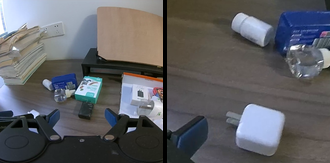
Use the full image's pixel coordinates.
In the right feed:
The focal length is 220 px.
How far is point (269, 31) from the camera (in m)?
0.30
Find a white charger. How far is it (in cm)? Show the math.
Position in the image: (259, 129)
Endpoints: (246, 150), (259, 105)
Size in pixels = √((259 - 246)² + (150 - 105)²) = 47 px
Physical size ≈ 4.6 cm
Distance = focal length · physical size / size in pixels = 220 · 4.6 / 47 = 21.5 cm
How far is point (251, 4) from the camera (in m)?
0.40
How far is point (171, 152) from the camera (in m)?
0.08
